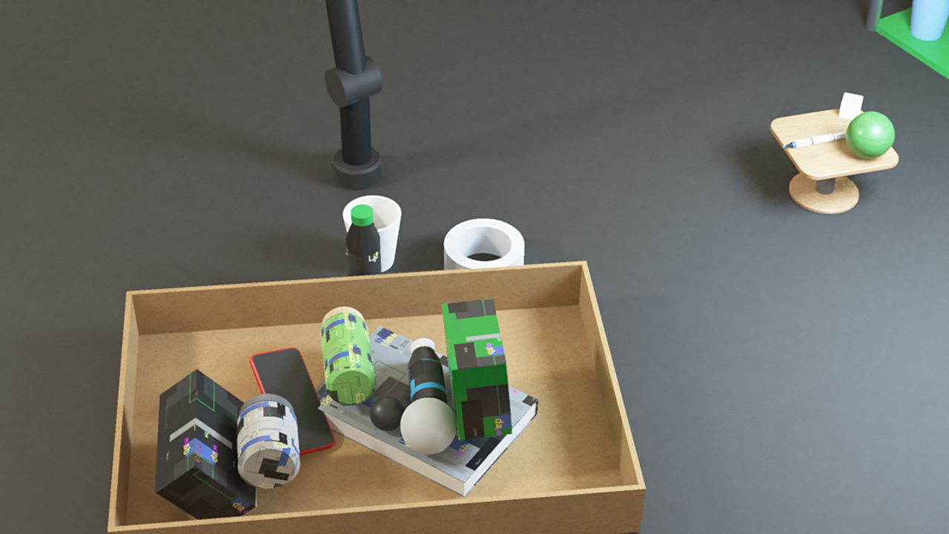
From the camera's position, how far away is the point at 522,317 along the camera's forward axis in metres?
2.099

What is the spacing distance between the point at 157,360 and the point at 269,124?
536 mm

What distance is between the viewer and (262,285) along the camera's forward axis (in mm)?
2032

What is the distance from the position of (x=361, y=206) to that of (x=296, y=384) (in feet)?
0.855

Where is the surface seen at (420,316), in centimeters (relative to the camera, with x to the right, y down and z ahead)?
(-7.2, 6.6, 209.8)

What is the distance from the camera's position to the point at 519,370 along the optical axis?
2022 millimetres

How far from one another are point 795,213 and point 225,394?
2.941 feet

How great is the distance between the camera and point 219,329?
6.800 ft

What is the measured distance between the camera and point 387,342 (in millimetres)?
2020

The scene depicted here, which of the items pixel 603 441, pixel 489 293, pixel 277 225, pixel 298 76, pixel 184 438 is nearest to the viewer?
pixel 184 438

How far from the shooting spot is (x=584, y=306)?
2.074m

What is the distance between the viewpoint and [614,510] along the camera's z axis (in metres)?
1.795

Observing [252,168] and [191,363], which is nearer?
[191,363]

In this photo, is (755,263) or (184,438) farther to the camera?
(755,263)

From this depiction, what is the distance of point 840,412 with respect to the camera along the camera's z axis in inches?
77.77

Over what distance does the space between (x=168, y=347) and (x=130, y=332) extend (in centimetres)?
8.2

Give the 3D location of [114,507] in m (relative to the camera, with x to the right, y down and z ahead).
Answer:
(-0.401, 0.268, 1.745)
